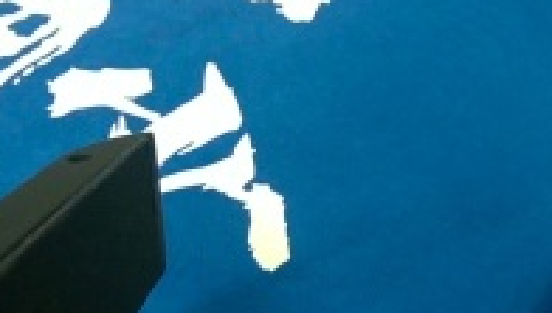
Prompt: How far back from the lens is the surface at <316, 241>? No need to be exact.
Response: 12 centimetres

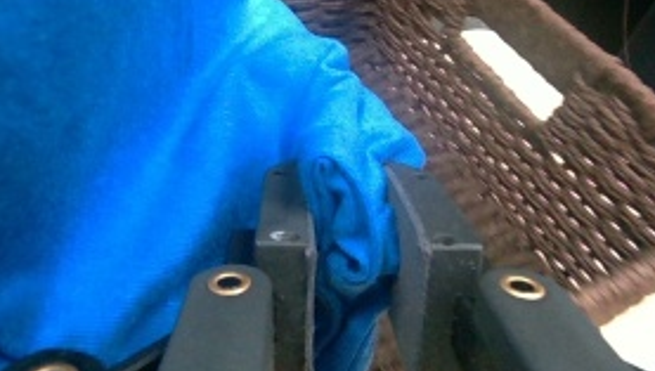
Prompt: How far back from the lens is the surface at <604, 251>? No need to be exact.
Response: 26 centimetres

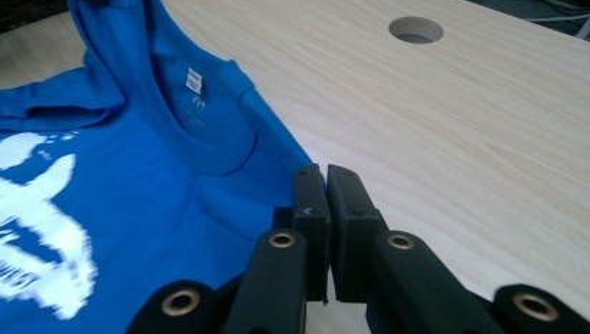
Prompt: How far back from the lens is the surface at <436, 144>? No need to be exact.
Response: 20 centimetres

